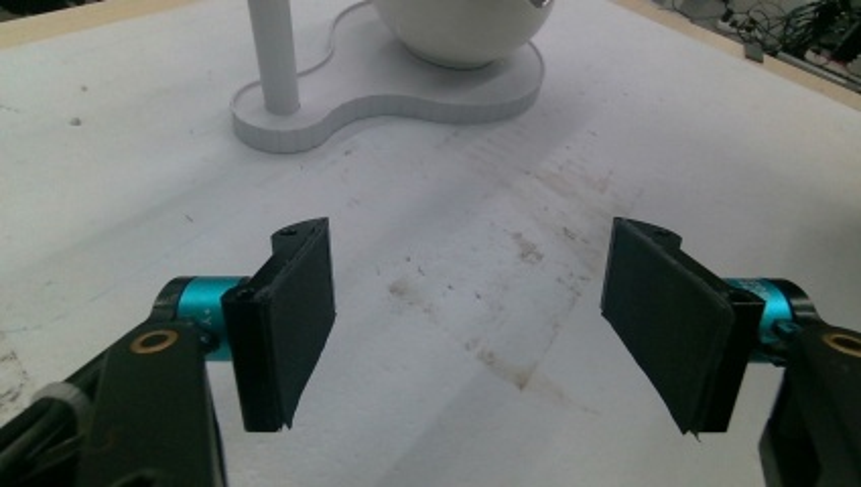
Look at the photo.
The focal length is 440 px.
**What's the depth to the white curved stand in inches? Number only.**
11.9

